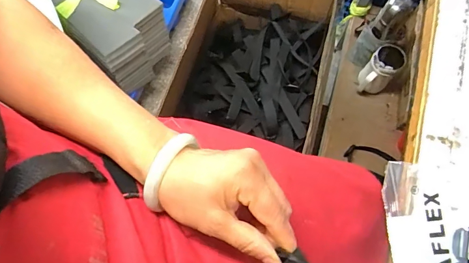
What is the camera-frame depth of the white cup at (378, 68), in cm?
95.6
